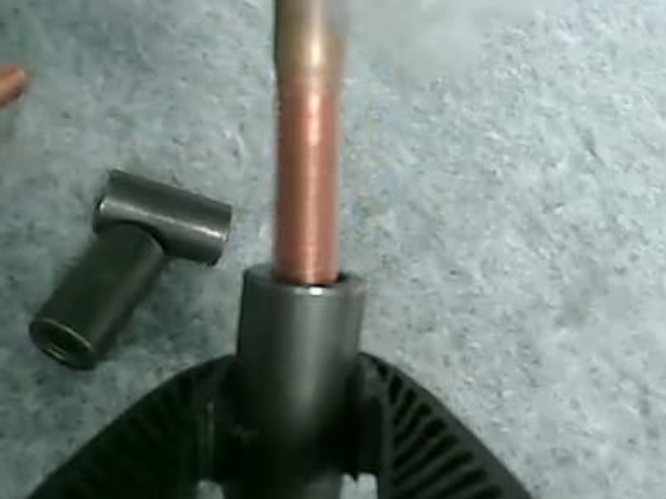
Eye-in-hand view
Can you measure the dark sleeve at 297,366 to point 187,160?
12.6 centimeters
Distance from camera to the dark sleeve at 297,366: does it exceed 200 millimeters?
no
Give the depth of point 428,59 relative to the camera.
30.3 centimeters
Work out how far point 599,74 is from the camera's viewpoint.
35.1 centimeters
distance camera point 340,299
11.6 centimeters
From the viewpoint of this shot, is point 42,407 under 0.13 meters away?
no
